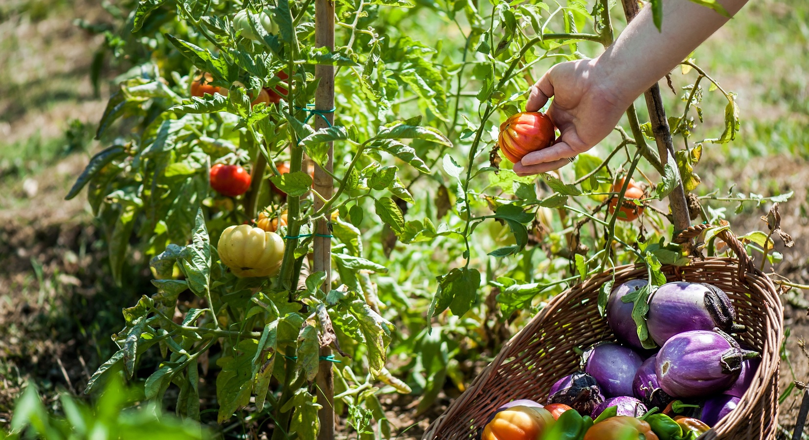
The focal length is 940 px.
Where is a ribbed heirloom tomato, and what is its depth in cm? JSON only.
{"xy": [251, 251], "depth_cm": 116.3}
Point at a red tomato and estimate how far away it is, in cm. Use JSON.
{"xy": [525, 134], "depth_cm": 114.6}
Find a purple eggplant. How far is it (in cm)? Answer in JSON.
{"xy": [699, 363], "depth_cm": 109.4}
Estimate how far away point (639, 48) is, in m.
1.104
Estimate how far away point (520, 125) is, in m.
1.149
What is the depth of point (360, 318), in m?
1.098
